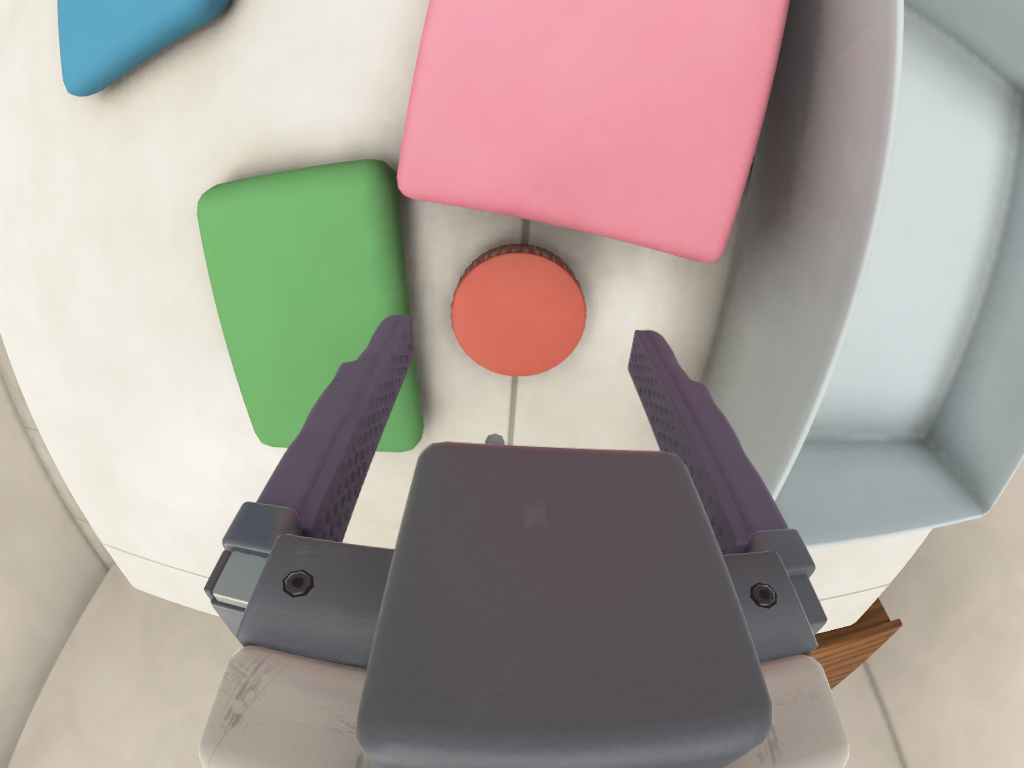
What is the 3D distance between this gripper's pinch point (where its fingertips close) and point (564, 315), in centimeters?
5.8

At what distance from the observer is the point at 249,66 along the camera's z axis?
0.547 feet

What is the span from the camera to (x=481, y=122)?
5.44 inches

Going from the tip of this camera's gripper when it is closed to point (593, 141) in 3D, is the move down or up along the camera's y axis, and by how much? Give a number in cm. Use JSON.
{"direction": "up", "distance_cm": 6.8}

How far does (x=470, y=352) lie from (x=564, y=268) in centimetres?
6.3

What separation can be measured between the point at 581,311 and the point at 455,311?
61 mm

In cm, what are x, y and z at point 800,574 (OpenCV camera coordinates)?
(5.5, 3.6, 7.1)

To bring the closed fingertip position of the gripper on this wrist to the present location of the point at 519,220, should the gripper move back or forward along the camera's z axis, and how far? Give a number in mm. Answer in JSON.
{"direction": "forward", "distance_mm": 45}

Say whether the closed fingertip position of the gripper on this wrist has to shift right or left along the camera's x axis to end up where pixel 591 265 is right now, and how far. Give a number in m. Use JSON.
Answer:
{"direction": "right", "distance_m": 0.036}

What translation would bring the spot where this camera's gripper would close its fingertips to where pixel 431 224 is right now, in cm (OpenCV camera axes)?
(-4.4, -6.3, 4.6)

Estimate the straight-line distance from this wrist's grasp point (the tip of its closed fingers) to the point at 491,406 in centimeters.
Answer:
10.5

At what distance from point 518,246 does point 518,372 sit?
6.4 cm

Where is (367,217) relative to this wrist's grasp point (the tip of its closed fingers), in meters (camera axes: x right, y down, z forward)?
(-0.067, -0.057, 0.016)

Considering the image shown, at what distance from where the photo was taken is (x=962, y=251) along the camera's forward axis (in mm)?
197

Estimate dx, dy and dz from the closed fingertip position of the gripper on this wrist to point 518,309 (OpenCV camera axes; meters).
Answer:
(-0.001, -0.020, 0.050)

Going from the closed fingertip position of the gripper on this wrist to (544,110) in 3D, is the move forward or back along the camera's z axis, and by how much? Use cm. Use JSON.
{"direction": "back", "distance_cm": 3.2}

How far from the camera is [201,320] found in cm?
23.9

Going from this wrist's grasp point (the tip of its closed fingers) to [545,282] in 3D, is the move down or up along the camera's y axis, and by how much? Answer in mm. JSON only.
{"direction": "up", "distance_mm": 32}

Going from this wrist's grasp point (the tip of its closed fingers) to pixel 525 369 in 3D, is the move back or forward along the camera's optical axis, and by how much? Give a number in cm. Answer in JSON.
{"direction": "forward", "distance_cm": 6.6}

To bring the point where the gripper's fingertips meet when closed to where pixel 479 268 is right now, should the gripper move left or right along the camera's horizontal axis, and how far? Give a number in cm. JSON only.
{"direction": "left", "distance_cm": 1.9}
